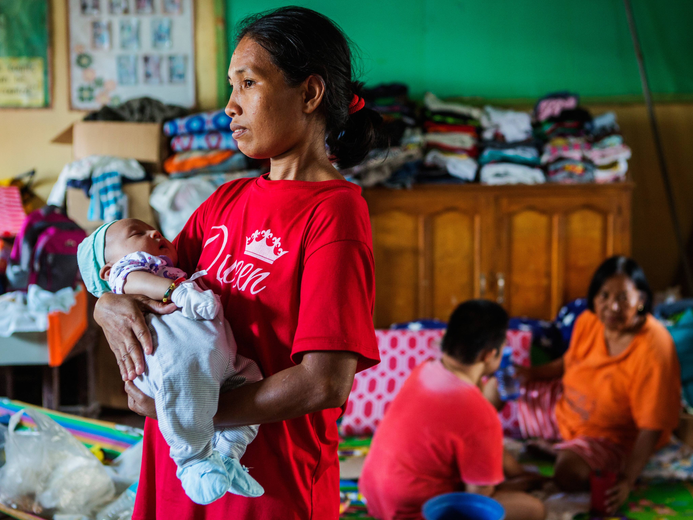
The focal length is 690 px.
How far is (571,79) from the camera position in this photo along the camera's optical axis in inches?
173

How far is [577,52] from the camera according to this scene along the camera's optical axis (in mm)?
4368

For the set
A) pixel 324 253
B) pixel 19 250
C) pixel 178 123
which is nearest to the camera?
pixel 324 253

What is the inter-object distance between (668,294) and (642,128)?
3.58 ft

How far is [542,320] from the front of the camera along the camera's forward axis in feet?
13.4

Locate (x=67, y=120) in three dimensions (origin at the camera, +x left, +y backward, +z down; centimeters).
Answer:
(177, -442, -88)

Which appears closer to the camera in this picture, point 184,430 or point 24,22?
point 184,430

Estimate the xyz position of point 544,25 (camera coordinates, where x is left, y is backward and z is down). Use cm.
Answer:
(-125, -435, -149)

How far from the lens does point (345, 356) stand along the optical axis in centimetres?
99

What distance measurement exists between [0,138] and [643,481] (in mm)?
4119

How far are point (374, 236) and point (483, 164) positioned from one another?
0.76m

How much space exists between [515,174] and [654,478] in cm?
176

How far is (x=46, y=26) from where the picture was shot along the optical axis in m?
4.34

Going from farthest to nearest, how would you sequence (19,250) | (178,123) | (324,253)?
1. (178,123)
2. (19,250)
3. (324,253)

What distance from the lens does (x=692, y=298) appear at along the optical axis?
14.2ft

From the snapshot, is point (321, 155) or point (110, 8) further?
point (110, 8)

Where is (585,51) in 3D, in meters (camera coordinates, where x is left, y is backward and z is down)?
(-1.52, -4.36, -1.32)

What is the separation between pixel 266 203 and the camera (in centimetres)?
112

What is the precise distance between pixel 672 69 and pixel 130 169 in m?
3.39

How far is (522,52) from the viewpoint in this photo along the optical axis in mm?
4378

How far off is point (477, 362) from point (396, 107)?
6.79ft

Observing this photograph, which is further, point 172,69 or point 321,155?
point 172,69

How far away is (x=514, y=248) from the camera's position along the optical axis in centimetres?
404
